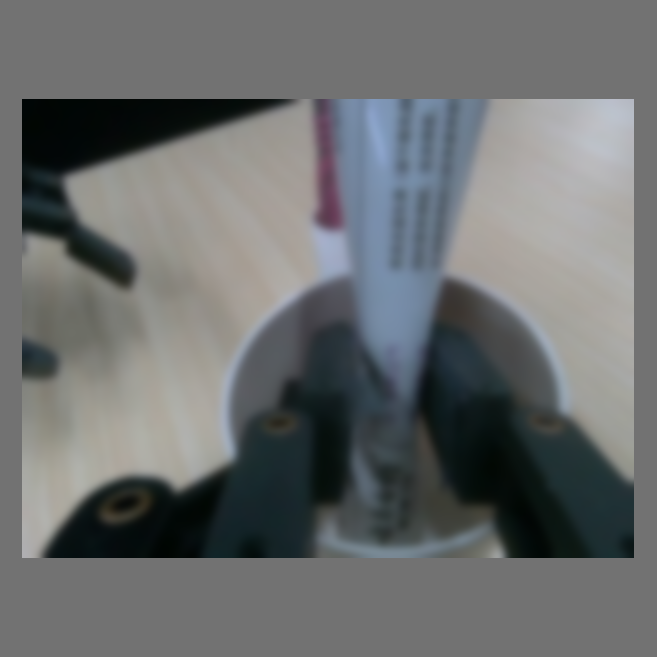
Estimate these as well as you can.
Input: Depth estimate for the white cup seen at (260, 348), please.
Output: 9.7 cm
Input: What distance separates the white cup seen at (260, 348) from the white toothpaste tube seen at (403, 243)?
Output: 4.4 cm
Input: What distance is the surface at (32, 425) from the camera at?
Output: 22.8 cm
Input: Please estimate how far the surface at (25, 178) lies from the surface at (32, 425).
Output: 13.2 cm
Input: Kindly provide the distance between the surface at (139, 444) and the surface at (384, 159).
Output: 19.4 cm
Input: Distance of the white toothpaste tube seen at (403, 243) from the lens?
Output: 7.0 cm
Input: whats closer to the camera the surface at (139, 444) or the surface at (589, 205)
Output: the surface at (139, 444)
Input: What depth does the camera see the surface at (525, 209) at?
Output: 29.0 cm
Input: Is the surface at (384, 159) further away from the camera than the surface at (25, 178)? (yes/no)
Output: no
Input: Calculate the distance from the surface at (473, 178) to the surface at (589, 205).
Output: 8.7 cm
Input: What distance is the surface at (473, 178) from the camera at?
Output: 32.7 cm
